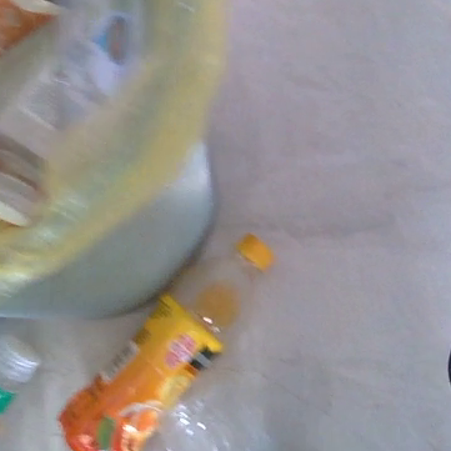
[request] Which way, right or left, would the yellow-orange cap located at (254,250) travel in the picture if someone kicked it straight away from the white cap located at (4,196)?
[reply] Right.
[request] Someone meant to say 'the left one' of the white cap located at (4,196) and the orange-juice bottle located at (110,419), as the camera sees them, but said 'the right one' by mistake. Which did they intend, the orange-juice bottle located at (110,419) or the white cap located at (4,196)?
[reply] The white cap.
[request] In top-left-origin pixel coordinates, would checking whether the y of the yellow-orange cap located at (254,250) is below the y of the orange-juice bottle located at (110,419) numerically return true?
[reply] Yes.
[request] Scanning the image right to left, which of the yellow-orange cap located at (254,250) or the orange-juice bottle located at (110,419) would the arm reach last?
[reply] The orange-juice bottle.
